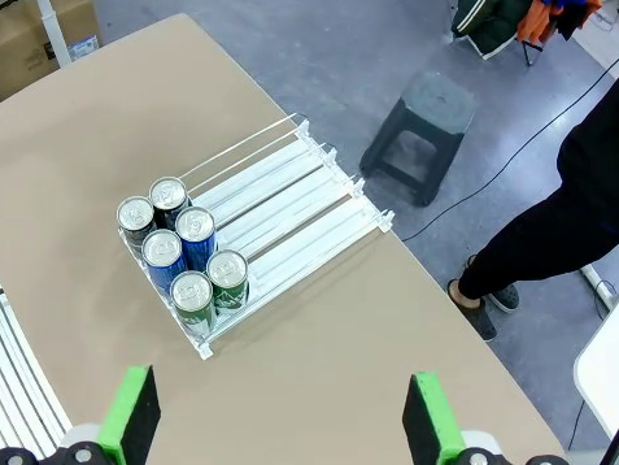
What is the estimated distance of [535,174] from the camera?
2083 millimetres

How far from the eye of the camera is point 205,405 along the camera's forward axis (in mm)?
621

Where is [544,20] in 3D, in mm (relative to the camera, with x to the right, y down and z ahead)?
(1171, -1045, 1943)

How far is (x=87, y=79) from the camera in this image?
84.8 cm

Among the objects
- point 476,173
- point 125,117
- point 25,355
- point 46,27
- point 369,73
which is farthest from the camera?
point 369,73

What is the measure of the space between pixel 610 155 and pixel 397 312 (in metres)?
0.543

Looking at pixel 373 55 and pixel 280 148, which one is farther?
pixel 373 55

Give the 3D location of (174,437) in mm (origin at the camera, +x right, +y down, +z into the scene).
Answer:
(-187, 288, 596)

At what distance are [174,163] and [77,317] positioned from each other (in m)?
0.312

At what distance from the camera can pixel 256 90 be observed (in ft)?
2.895

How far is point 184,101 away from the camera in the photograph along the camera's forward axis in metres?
0.849

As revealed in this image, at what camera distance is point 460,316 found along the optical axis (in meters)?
0.735

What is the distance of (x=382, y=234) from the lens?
77.8 cm

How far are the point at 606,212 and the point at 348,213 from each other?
1.900 ft

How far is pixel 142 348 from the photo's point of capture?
2.111 ft

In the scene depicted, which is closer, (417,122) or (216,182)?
(216,182)

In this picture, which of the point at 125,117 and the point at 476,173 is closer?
the point at 125,117

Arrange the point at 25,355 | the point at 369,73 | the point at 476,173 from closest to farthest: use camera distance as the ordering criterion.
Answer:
the point at 25,355
the point at 476,173
the point at 369,73

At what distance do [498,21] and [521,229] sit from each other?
1.397 m

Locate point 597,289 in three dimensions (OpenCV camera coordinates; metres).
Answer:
(1.301, 0.238, 1.818)

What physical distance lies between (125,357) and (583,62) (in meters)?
3.170

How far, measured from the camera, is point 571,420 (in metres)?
1.604

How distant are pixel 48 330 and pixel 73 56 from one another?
1683mm
